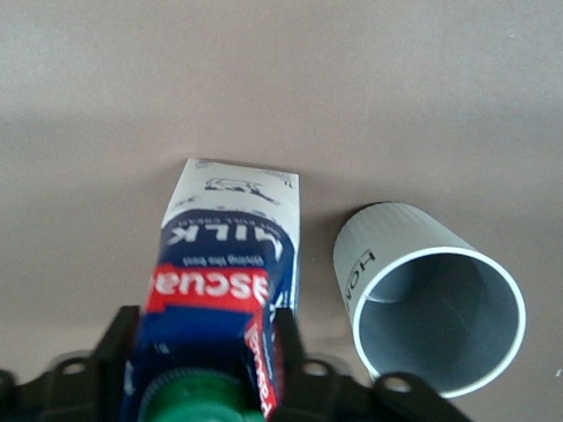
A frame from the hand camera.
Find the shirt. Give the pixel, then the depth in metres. Not in this picture
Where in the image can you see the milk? (230, 243)
